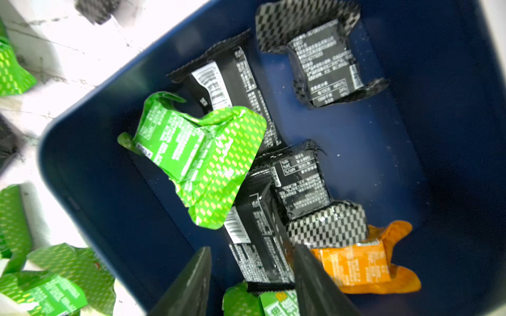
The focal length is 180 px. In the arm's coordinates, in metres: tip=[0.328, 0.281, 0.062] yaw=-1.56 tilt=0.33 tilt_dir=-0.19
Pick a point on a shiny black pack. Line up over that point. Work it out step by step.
Shiny black pack: pixel (263, 233)
Going straight down, the gripper lands at: (249, 234)
Gap right in the picture ≈ 0.009 m
Gap up in the picture ≈ 0.003 m
Picture right, in the arm's axes = (cos(yaw), sin(yaw)) = (cos(-1.56), sin(-1.56)) = (0.011, -1.000)
Picture up, in the arm's axes = (-sin(yaw), cos(yaw)) = (1.000, 0.011)
Move = gap right * picture right + gap up * picture up = 0.009 * (0.011, -1.000) + 0.003 * (1.000, 0.011) = (0.003, -0.009) m
New position = tip + move = (0.328, 0.281) + (0.003, -0.009) = (0.331, 0.272) m
Length of the move = sqrt(0.003^2 + (-0.009)^2) = 0.009 m
Lined up before the move (within 0.02 m)? 0.009 < 0.02, so yes
